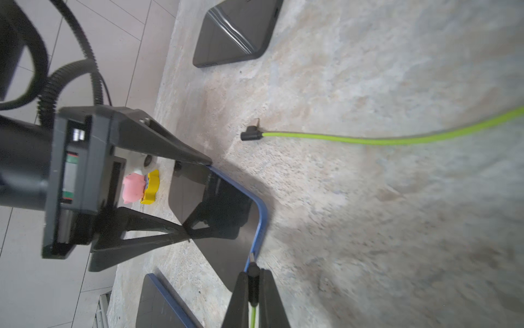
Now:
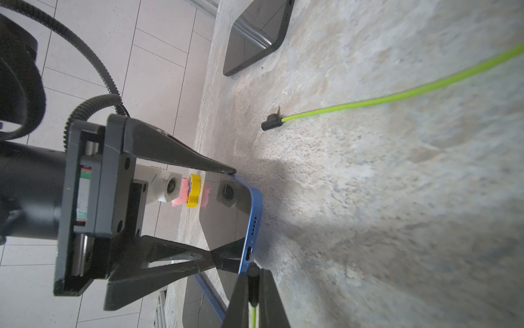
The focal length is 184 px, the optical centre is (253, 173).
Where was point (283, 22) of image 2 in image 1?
[268, 33]
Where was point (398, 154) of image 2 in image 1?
[368, 191]
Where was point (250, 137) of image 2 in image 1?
[225, 142]
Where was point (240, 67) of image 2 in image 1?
[214, 63]
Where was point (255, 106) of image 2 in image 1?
[230, 110]
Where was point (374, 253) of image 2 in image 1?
[344, 271]
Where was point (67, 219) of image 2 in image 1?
moved
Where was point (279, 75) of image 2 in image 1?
[260, 86]
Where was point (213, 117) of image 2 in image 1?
[176, 108]
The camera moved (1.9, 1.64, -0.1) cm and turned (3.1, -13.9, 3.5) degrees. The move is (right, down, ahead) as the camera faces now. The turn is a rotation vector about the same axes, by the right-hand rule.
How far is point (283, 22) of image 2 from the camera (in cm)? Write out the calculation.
Match in image 1: (268, 33)
Lens distortion: small, but non-square pixels can throw off triangulation
Estimated depth ~ 16.5 cm
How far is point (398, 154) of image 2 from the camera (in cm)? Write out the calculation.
Match in image 1: (368, 191)
Lens distortion: small
Corrected for the turn = (368, 191) rotated by (-3.1, 13.9, -3.5) degrees = (446, 196)
Disparity in x = 446 - 398 = 48 px
Pixels from centre = 446 - 253 = 193 px
Depth = (focal length * move right - pixels from centre * move ahead) / disparity = (184 * 1.9 - 193 * (-0.1)) / 48 = (349.6 - (-19.3)) / 48 = 368.9 / 48 = 7.7 cm
